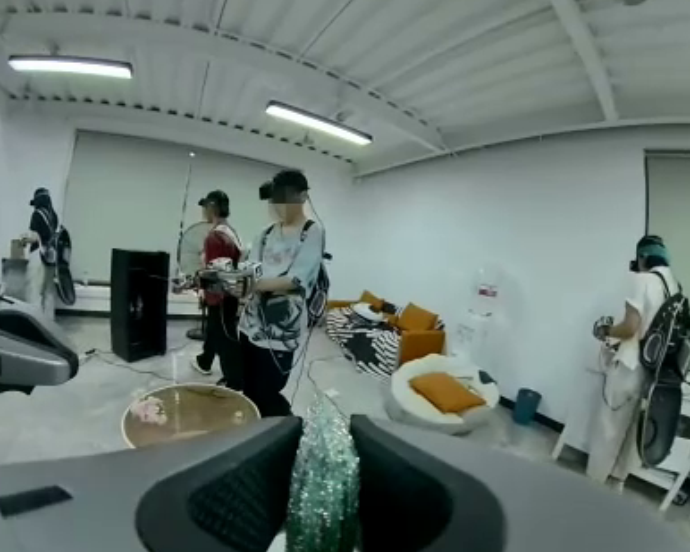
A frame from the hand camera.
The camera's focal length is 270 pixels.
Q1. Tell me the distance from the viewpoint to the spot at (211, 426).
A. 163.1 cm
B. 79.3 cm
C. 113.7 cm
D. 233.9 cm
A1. C

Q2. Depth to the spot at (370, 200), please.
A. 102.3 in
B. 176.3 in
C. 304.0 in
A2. B

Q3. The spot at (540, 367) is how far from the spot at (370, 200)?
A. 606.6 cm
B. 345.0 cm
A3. B

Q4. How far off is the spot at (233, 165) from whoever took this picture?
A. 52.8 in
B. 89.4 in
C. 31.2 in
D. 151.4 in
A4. D

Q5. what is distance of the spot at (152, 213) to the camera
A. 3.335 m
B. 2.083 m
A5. A

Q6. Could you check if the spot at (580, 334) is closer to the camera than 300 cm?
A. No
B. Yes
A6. B

